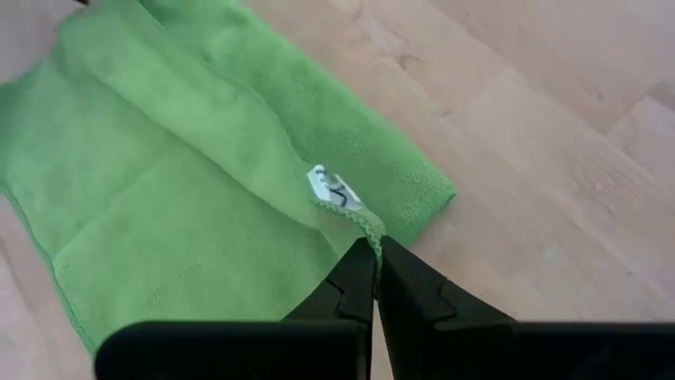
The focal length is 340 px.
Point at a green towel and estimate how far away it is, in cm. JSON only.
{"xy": [174, 119], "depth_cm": 22.0}
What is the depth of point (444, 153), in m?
0.191
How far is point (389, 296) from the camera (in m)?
0.084
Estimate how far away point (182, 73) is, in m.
0.229
